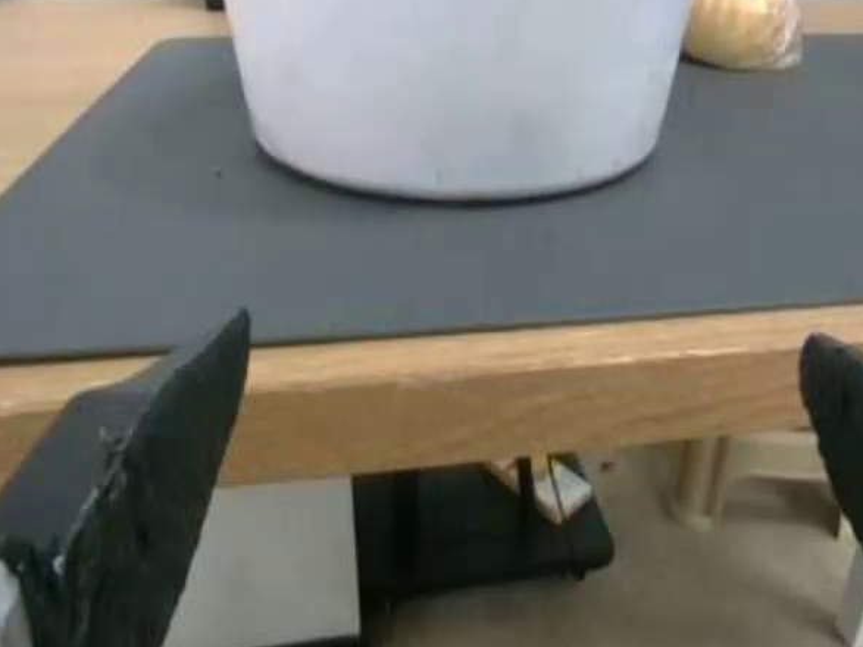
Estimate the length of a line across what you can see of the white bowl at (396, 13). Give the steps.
Actual span ≈ 18.5 cm
Edge pixels: (228, 10), (684, 19)
Span in the image = sqrt((684 - 228)^2 + (19 - 10)^2) = 456 px
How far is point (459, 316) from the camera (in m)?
0.23
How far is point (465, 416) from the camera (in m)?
0.22
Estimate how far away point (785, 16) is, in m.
0.48
